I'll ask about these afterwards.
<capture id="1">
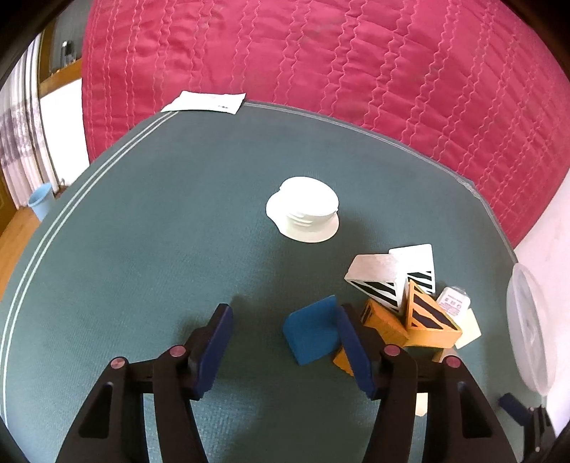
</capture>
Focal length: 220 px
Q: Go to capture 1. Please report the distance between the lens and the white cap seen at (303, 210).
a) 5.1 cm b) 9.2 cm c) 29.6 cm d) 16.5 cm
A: d
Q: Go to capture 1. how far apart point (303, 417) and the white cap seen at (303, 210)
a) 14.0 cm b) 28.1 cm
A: a
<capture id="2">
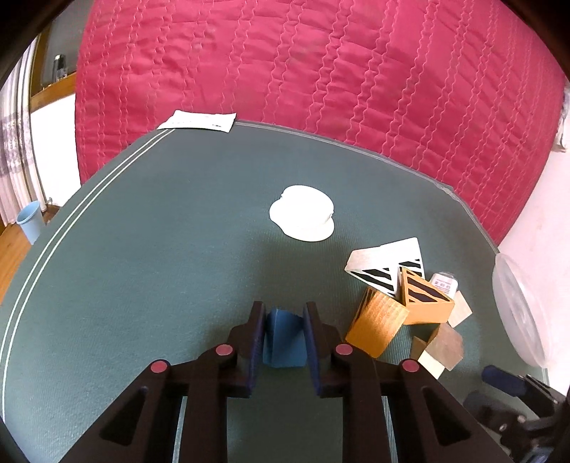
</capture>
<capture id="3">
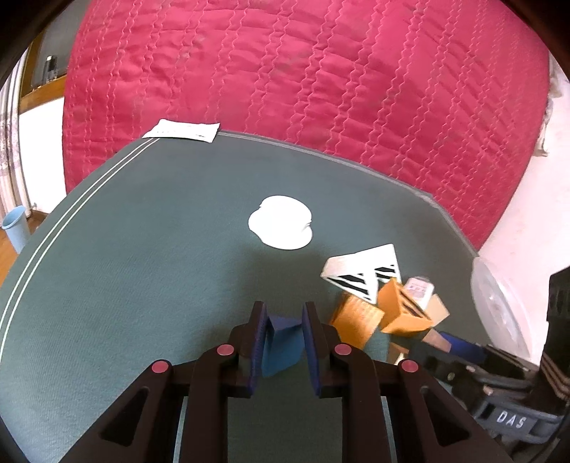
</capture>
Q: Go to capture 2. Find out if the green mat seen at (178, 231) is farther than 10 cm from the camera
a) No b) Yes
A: b
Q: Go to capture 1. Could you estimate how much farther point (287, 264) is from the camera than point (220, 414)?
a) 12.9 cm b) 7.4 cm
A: b
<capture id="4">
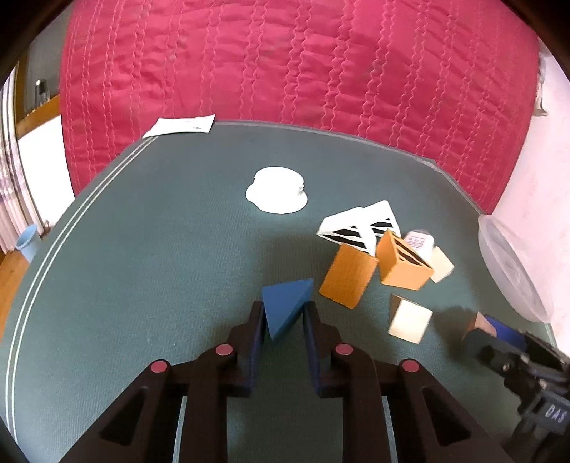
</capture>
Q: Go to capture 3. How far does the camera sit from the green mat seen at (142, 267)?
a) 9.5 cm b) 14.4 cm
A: b
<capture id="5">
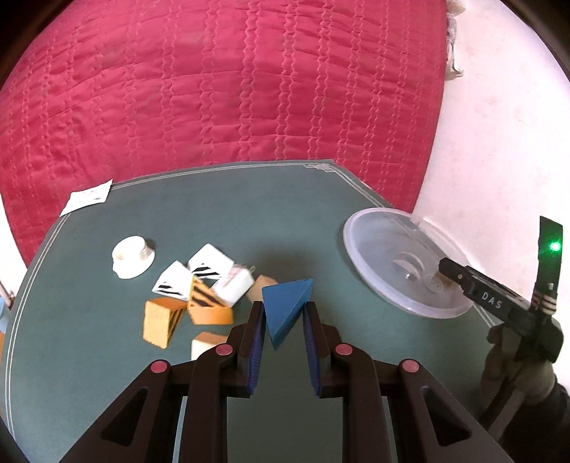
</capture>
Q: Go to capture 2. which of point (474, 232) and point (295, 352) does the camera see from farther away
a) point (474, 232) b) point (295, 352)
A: a
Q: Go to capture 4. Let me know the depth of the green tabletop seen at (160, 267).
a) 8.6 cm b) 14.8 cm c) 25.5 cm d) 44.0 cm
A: b
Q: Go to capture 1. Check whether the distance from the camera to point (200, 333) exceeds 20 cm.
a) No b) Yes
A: a
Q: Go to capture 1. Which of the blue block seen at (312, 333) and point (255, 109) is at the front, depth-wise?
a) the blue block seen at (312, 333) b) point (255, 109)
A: a
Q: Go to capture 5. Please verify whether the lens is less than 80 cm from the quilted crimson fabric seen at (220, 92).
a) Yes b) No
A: a
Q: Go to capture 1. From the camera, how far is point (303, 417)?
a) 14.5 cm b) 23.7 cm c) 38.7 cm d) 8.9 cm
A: d
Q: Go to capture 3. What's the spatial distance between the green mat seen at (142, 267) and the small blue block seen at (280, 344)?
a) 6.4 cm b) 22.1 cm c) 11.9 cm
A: c
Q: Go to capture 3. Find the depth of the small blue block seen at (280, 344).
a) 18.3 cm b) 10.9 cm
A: b
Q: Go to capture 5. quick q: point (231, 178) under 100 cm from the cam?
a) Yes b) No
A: a
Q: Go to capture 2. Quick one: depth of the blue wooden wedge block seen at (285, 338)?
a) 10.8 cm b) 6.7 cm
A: a
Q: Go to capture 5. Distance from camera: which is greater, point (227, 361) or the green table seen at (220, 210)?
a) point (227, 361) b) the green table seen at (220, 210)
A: b
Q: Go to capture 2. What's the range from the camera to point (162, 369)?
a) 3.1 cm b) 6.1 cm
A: b
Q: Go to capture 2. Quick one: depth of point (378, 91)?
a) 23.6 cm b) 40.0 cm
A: b
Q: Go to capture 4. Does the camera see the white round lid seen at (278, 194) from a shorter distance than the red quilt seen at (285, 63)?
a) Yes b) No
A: a
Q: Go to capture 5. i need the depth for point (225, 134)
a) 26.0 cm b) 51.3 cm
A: b
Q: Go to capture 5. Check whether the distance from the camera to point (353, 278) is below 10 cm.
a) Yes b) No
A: b
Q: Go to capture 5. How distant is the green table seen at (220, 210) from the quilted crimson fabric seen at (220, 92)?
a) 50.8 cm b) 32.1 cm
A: b
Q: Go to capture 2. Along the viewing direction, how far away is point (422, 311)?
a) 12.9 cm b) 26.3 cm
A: a
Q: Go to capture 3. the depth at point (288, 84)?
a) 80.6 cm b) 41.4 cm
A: b
